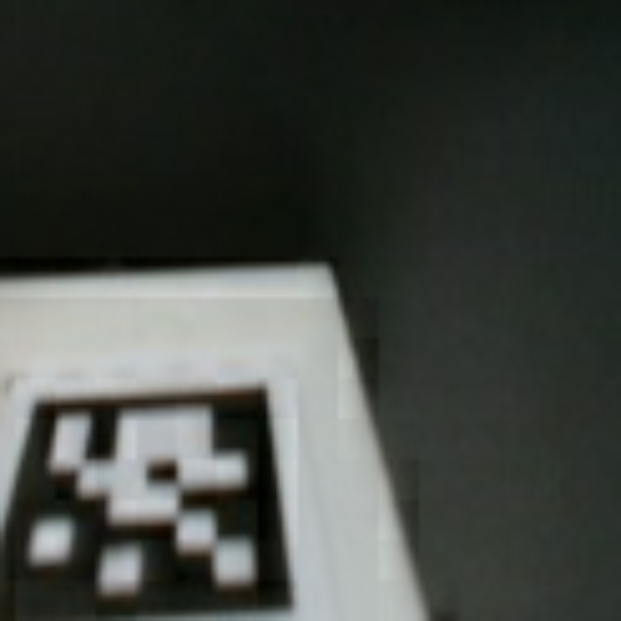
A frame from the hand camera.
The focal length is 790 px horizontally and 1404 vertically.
Please tell me the depth of point (244, 234) as seen from the camera. about 96 millimetres
Compute the depth of point (573, 350) in camera coordinates. about 106 millimetres
Measure how far point (153, 113) and point (557, 588) are from each other. about 65 millimetres
How much distance lies between point (7, 169) and point (573, 350), point to point? about 71 millimetres
How far from the camera would you say point (557, 588) is? about 113 millimetres
How far into the scene is point (335, 83), counting from the camera? about 94 millimetres
Distance from point (335, 83) to point (244, 234)? about 15 millimetres
Is point (7, 169) less than 120 millimetres away from where the picture was taken? Answer yes or no. yes
